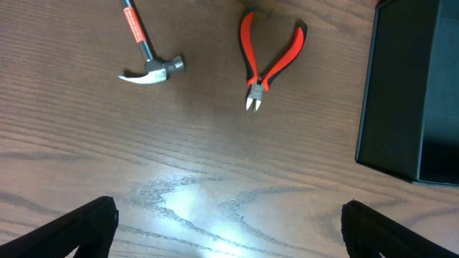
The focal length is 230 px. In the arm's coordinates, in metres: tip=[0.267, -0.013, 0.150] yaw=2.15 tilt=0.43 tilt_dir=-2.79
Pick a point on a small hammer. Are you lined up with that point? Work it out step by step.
Small hammer: pixel (160, 69)
Going straight down, the gripper lands at: (215, 154)
Error right in the picture ≈ -0.057 m
Error up in the picture ≈ 0.089 m
Picture right, in the arm's axes = (cos(yaw), sin(yaw)) = (cos(2.15), sin(2.15)) = (-0.547, 0.837)
Picture up, in the arm's axes = (-sin(yaw), cos(yaw)) = (-0.837, -0.547)
Move = error right × picture right + error up × picture up = -0.057 × (-0.547, 0.837) + 0.089 × (-0.837, -0.547) = (-0.043, -0.096) m
Goal = tip + move = (0.267, -0.013) + (-0.043, -0.096) = (0.224, -0.109) m
Length of the move = √((-0.043)² + (-0.096)²) = 0.105 m
Lined up (within 0.02 m)? 0.105 ≥ 0.02, so no
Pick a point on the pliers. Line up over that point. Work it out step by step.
Pliers: pixel (259, 82)
Going straight down, the gripper lands at: (215, 154)
Error right in the picture ≈ 0.046 m
Error up in the picture ≈ 0.079 m
Picture right, in the arm's axes = (cos(yaw), sin(yaw)) = (cos(2.15), sin(2.15)) = (-0.547, 0.837)
Picture up, in the arm's axes = (-sin(yaw), cos(yaw)) = (-0.837, -0.547)
Move = error right × picture right + error up × picture up = 0.046 × (-0.547, 0.837) + 0.079 × (-0.837, -0.547) = (-0.091, -0.005) m
Goal = tip + move = (0.267, -0.013) + (-0.091, -0.005) = (0.176, -0.018) m
Length of the move = √((-0.091)² + (-0.005)²) = 0.091 m
Lined up already (within 0.02 m)? 0.091 ≥ 0.02, so no
